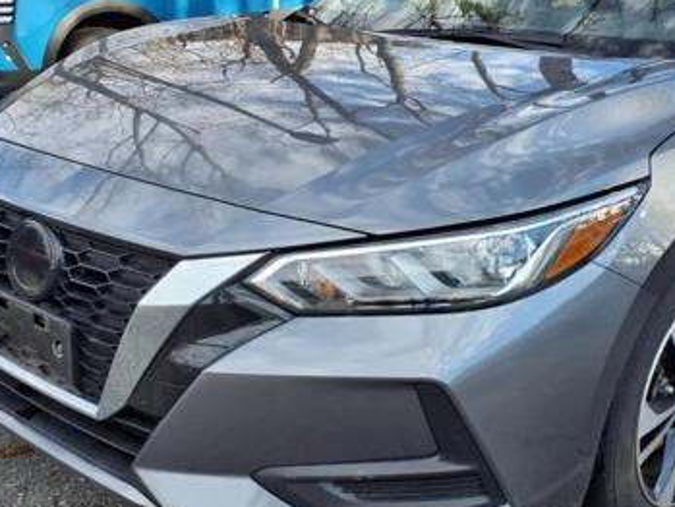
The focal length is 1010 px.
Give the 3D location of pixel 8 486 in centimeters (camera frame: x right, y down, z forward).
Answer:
(-82, 58, 268)

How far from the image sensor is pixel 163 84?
8.29 ft

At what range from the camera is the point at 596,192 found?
77.6 inches

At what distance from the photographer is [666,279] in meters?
2.07

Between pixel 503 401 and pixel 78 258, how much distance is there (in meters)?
0.88

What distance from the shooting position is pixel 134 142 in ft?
7.24

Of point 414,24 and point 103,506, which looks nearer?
point 103,506

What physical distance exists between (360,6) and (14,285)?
5.36 ft

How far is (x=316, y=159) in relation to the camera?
6.68 ft

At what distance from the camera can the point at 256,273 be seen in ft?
6.07

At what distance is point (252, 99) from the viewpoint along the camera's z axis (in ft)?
7.78

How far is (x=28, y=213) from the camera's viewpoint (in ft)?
7.10

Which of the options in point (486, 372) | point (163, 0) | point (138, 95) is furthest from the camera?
point (163, 0)

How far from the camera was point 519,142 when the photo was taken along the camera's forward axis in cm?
205

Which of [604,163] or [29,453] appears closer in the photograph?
[604,163]

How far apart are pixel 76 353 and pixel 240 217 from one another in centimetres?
47

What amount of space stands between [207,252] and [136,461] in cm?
43

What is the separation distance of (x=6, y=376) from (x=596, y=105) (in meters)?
1.44

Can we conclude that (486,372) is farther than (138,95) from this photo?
No

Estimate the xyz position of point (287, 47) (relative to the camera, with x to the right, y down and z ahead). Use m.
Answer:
(-0.14, -0.58, 2.87)

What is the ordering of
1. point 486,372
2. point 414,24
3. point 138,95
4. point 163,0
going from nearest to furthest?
point 486,372 < point 138,95 < point 414,24 < point 163,0

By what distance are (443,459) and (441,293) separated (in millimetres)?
311

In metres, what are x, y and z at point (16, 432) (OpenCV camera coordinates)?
(-0.68, 0.38, 2.28)
